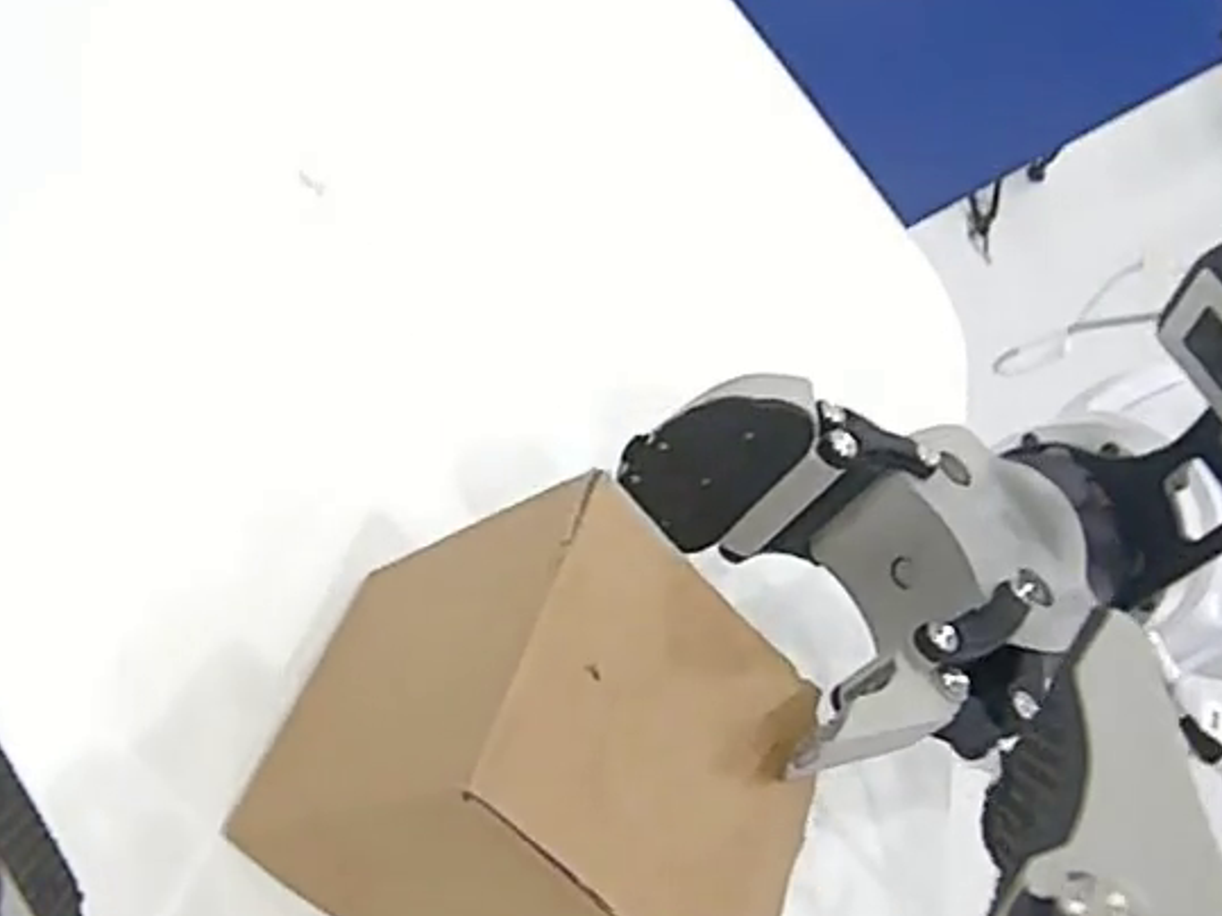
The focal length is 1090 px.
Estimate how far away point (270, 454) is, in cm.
27.5
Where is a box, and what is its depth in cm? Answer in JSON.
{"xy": [527, 772], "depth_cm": 19.4}
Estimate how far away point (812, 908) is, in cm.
37.8
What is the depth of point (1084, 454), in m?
0.321
